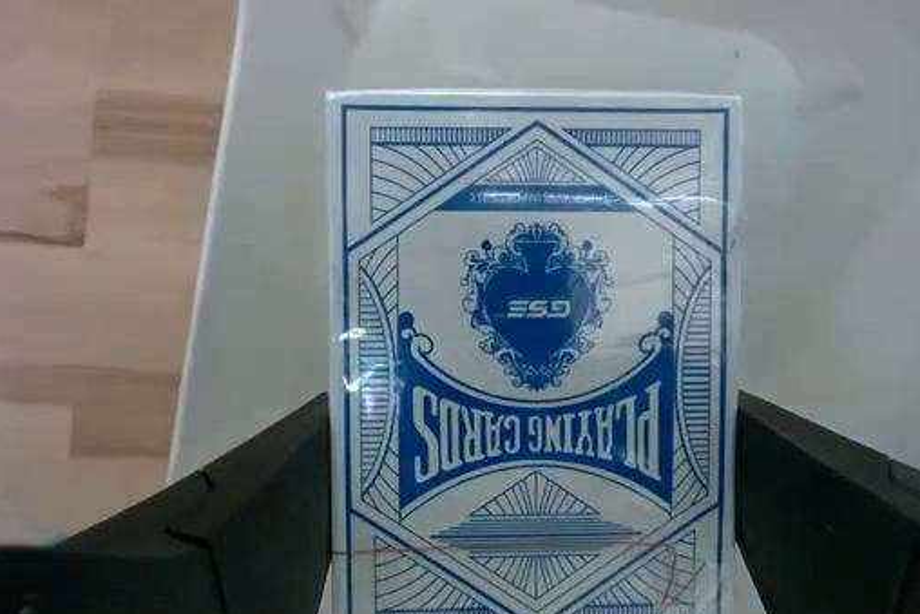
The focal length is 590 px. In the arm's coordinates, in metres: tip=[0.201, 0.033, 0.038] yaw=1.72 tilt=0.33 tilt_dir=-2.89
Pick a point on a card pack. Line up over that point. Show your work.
Card pack: at (538, 352)
Spot straight below the gripper: (541, 424)
Gap right in the image: about -0.002 m
Gap up in the image: about 0.014 m
Image right, in the arm's axes = (cos(yaw), sin(yaw)) = (cos(1.72), sin(1.72)) = (-0.149, 0.989)
Image up, in the arm's axes = (-sin(yaw), cos(yaw)) = (-0.989, -0.149)
Move = gap right * image right + gap up * image up = -0.002 * (-0.149, 0.989) + 0.014 * (-0.989, -0.149) = (-0.014, -0.004) m
Target = tip + move = (0.201, 0.033) + (-0.014, -0.004) = (0.187, 0.029) m
Distance to move = sqrt((-0.014)^2 + (-0.004)^2) = 0.015 m
Lined up before the move (within 0.02 m)? 0.015 < 0.02, so yes
